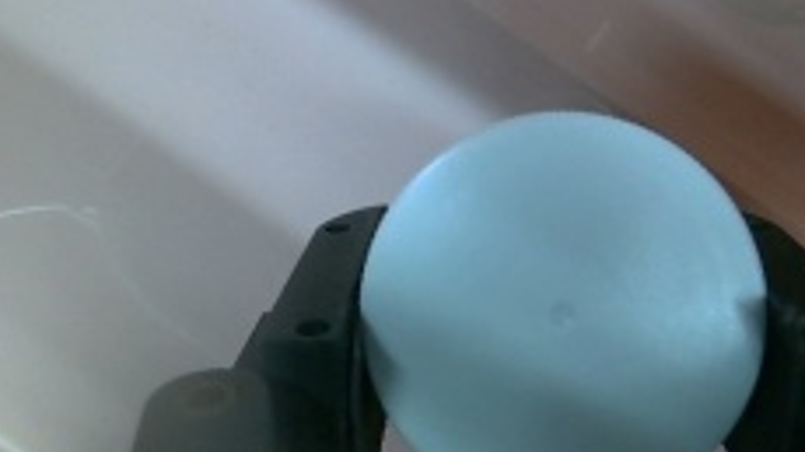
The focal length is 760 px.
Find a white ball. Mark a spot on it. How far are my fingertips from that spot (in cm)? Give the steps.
Where the fingertips would meet: at (531, 264), depth ≈ 11.2 cm
White ball: at (561, 296), depth ≈ 8.0 cm
Forward = object depth - fingertip depth = 8.0 - 11.2 = -3.2 cm
Right of the fingertips ≈ 0.1 cm
Down from the fingertips ≈ 0.1 cm
Total distance = √(forward² + right² + down²) = √((-3.2)² + 0.1² + 0.1²) = 3.2 cm
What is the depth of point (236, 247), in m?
0.16
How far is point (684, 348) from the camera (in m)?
0.08
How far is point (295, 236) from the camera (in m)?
0.16
